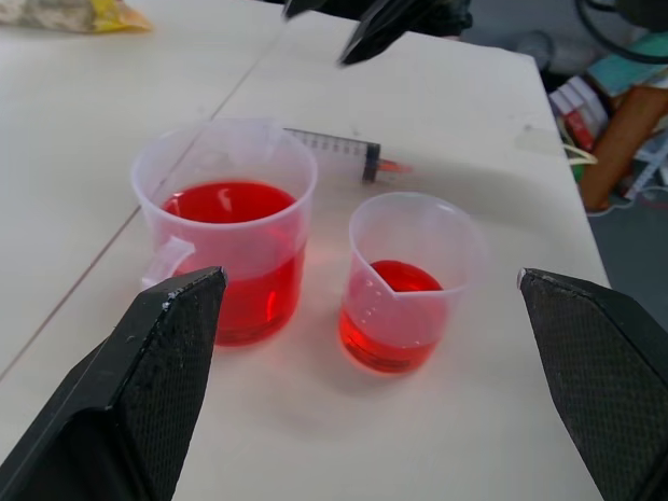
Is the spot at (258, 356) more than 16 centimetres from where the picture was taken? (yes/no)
yes

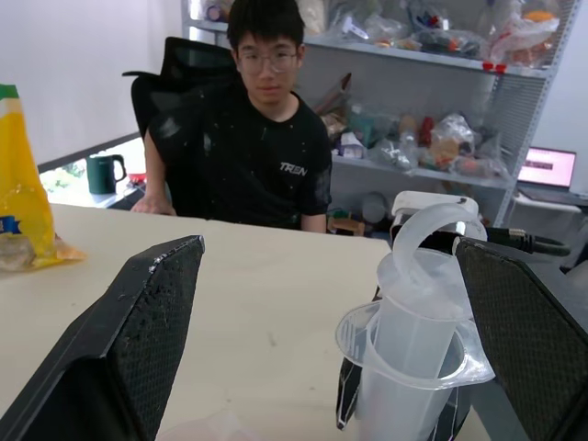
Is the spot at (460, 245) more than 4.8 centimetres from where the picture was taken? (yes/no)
yes

